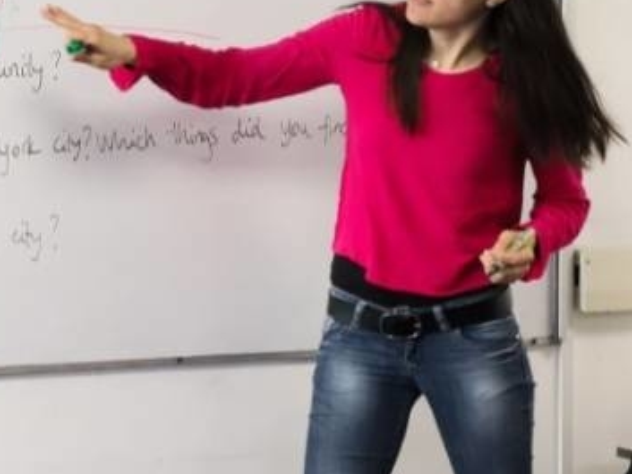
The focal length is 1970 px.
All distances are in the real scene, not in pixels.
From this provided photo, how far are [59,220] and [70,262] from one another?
0.28ft

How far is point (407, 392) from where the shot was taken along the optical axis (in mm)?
3631

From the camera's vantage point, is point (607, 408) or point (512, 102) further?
point (607, 408)

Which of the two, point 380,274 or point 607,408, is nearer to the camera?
point 380,274

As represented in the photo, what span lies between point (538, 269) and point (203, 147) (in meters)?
0.84

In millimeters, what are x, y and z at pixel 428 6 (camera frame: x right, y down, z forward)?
(204, -418, 3573)

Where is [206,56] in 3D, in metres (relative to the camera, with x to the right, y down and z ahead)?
(-0.21, -0.34, 3.71)

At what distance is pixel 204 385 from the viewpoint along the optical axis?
408 cm

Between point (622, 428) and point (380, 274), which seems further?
point (622, 428)

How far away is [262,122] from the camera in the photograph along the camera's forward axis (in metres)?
4.10

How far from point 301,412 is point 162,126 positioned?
27.3 inches

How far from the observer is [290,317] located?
4.16 m

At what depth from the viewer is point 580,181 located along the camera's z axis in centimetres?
378

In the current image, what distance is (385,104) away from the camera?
11.8 feet

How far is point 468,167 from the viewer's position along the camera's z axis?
3576mm

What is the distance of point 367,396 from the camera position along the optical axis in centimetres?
358

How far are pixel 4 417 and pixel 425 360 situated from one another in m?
0.87

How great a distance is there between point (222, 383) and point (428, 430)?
525mm

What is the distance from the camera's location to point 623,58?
449 cm

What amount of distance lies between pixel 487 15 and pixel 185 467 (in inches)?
45.2

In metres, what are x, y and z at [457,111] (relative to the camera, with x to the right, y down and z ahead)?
(0.26, -0.23, 3.58)
